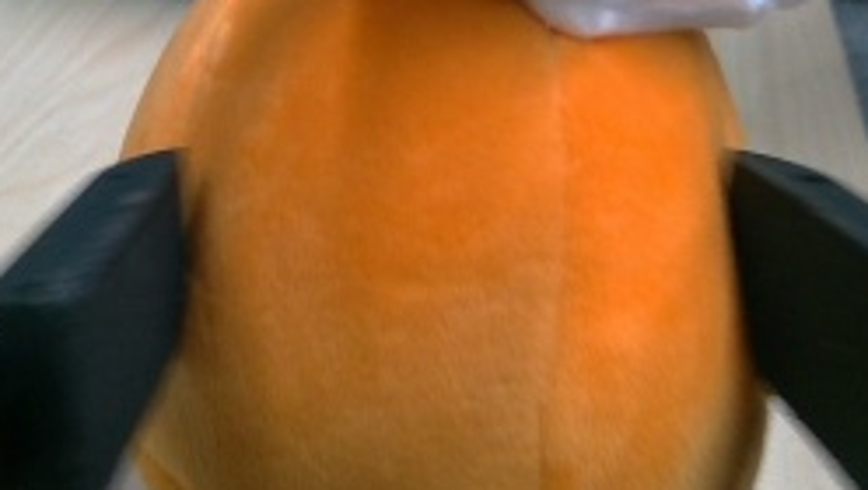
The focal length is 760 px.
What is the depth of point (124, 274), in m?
0.069
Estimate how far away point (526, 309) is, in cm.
7.2
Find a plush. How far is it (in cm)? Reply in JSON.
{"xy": [460, 397], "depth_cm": 7.0}
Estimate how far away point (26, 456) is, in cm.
6.3
